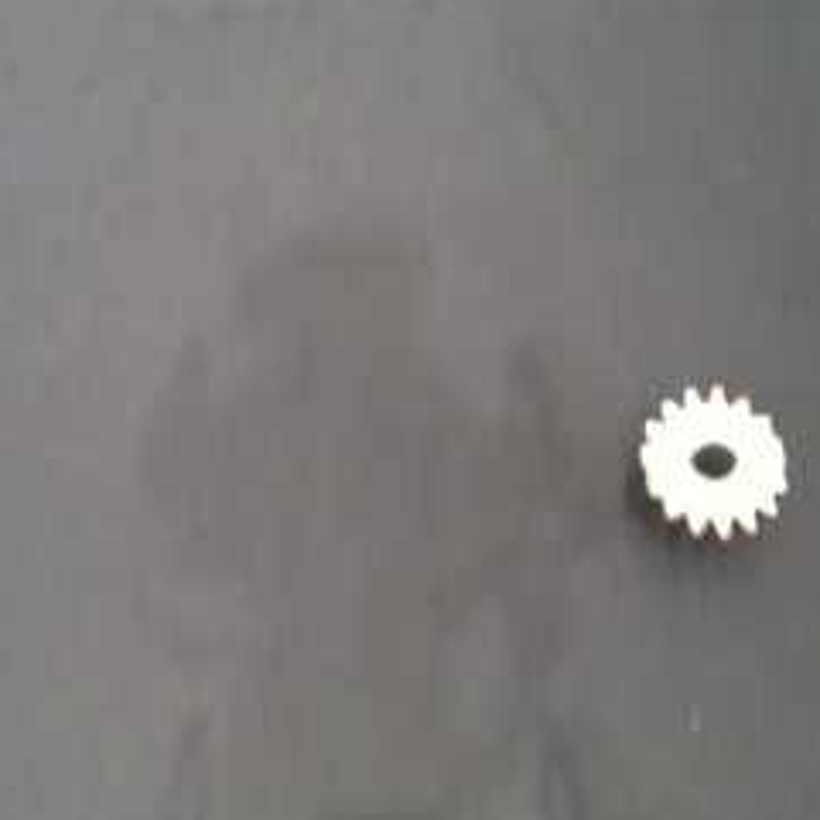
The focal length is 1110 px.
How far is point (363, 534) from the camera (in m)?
0.35
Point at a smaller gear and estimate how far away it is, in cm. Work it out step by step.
Position in the image: (715, 459)
Edges: (644, 462), (784, 462)
Span in the image = 784 − 644 = 140 px
Real span ≈ 4.2 cm
Depth = focal length × real span ÷ span in the image = 1110 × 4.2 ÷ 140 = 33.3 cm
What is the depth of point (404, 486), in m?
0.35
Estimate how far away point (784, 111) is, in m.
0.38
